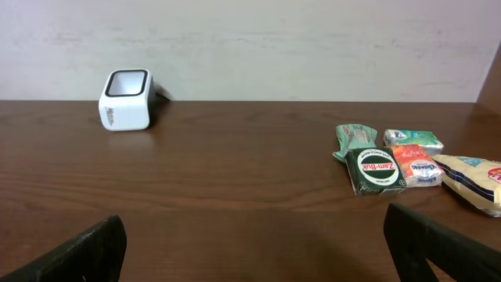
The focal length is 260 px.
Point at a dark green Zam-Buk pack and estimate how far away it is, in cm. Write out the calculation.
Position in the image: (376, 176)
Opposite edges: (348, 172), (398, 169)
Size in pixels = √((398 − 348)² + (172 − 169)²) = 50 px
Real size ≈ 6.4 cm
Distance from the camera = focal length × real size ÷ size in pixels = 260 × 6.4 ÷ 50 = 33.3 cm
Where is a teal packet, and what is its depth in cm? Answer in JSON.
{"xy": [355, 135], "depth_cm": 41.7}
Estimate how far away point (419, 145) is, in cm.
40.2
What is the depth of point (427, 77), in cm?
58.1
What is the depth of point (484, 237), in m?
0.286
